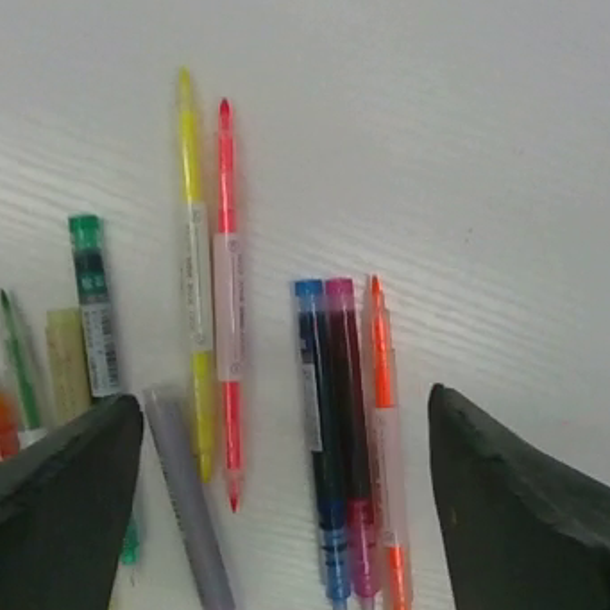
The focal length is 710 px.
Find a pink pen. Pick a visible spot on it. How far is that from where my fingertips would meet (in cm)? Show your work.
Where the fingertips would meet: at (282, 407), depth ≈ 14.9 cm
Pink pen: at (226, 244), depth ≈ 23.2 cm
Ahead = object depth - fingertip depth = 23.2 - 14.9 = 8.3 cm
Right of the fingertips ≈ -2.1 cm
Down from the fingertips ≈ -4.3 cm
Straight-line distance = sqrt(ahead^2 + right^2 + down^2) = sqrt(8.3^2 + (-2.1)^2 + (-4.3)^2) = 9.6 cm
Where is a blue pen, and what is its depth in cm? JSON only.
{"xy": [322, 432], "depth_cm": 23.9}
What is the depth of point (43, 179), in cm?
22.7
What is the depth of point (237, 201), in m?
0.236
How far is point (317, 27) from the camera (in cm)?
23.7
